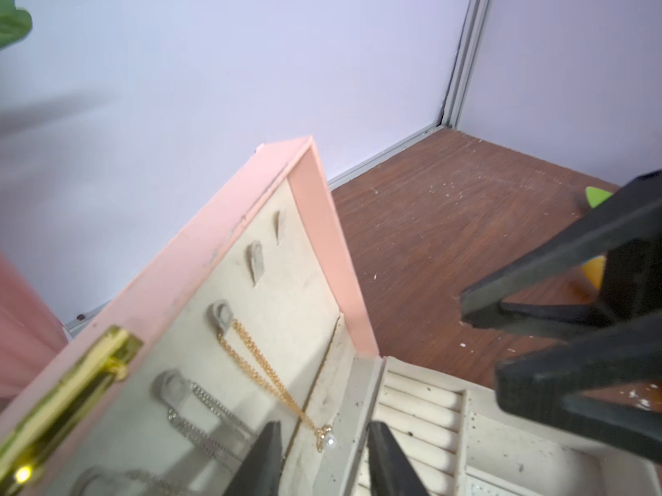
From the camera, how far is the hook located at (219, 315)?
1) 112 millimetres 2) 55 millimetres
1
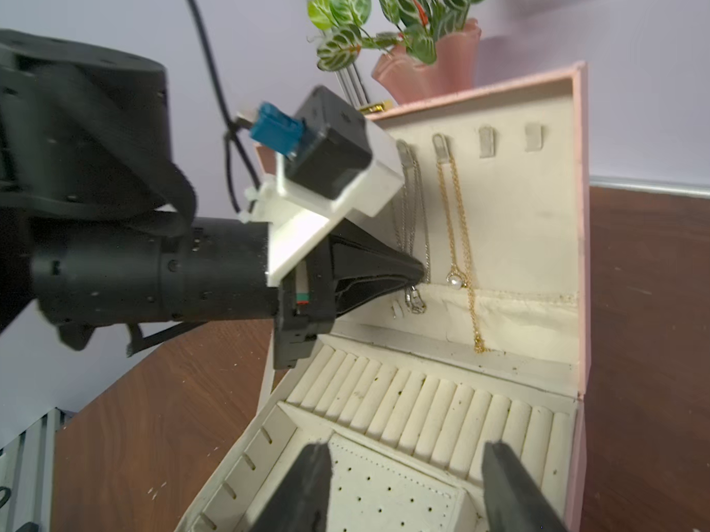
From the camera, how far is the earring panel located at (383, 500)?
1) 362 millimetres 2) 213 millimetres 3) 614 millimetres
2
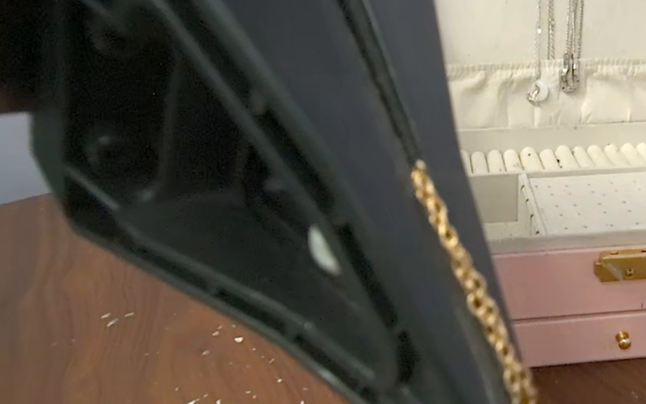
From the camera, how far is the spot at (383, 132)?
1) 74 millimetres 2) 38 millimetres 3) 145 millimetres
1
